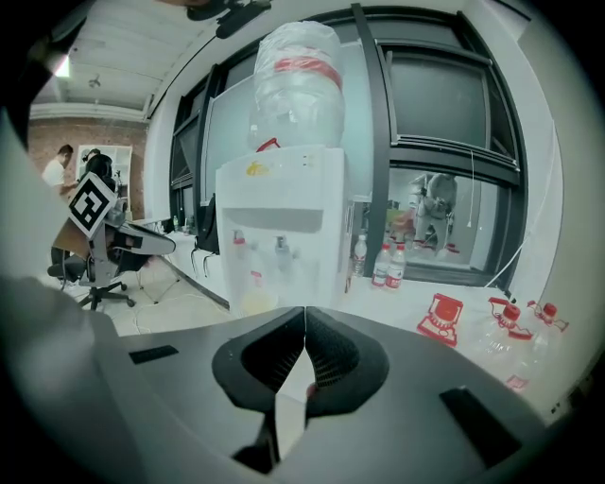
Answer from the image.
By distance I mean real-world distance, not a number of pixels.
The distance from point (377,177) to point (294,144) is 21.1 inches.
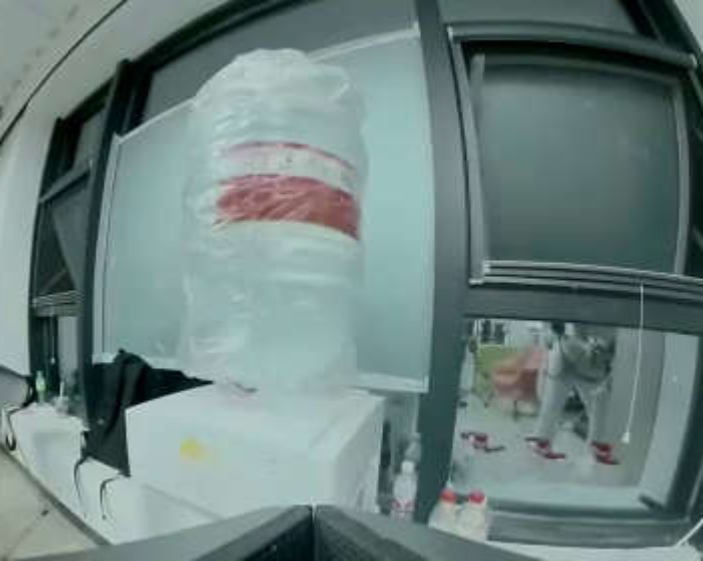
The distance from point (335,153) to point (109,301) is 60.9 inches.
